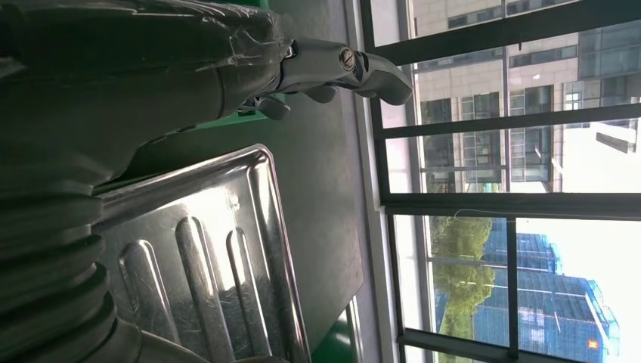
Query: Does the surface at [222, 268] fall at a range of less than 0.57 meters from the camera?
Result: Yes.
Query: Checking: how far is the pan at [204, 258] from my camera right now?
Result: 0.262 meters.
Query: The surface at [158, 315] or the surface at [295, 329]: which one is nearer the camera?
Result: The surface at [158, 315].
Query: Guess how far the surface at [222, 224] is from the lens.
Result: 0.280 meters.
